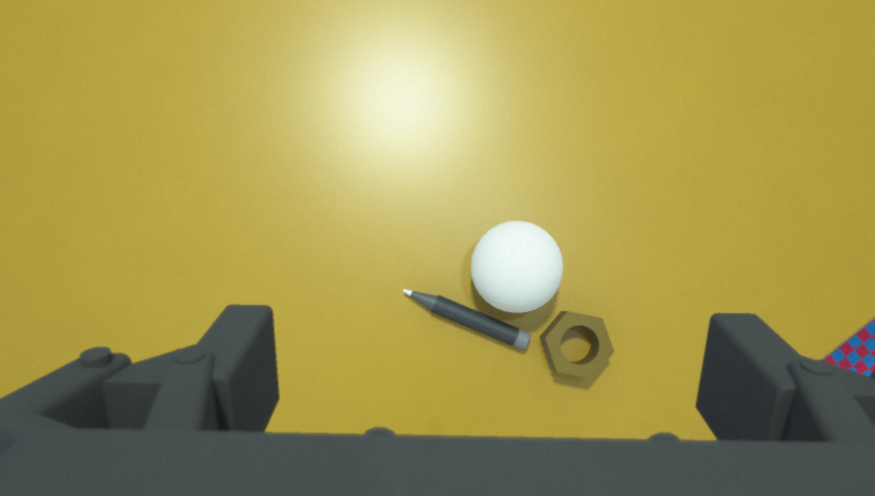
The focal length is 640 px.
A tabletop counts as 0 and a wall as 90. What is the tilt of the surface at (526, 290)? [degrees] around 34°
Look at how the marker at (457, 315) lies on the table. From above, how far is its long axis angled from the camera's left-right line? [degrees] around 23°
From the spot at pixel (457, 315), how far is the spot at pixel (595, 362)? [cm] around 9.1 centimeters
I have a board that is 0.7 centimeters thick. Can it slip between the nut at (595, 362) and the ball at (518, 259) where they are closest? yep
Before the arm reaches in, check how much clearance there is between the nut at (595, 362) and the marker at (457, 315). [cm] around 0.7 centimeters
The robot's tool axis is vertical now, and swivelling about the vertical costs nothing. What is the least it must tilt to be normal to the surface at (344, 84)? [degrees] around 0°
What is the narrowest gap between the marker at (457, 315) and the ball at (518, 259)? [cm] around 1.2 centimeters
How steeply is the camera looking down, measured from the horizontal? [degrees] around 85°
